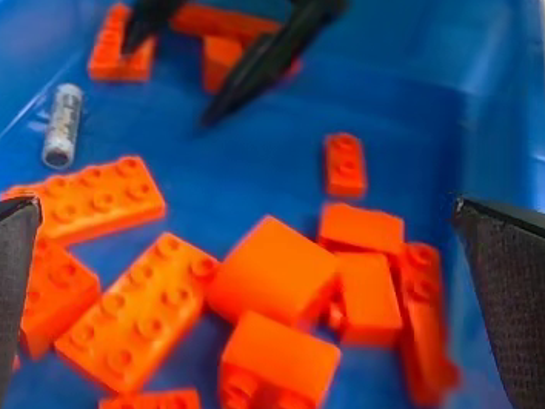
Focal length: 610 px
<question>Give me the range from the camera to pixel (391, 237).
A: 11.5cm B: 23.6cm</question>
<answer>B</answer>
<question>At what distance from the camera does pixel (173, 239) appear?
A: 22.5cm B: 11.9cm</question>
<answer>A</answer>
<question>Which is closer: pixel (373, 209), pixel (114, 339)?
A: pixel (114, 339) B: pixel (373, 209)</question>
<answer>A</answer>
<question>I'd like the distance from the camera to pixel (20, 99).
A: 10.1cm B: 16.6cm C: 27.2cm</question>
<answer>C</answer>
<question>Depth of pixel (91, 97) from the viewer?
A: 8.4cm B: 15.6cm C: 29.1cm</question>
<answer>C</answer>
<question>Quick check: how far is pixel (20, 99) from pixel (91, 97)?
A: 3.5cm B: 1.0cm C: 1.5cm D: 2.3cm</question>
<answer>A</answer>
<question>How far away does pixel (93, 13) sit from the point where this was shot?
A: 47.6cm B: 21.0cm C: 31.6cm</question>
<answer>C</answer>
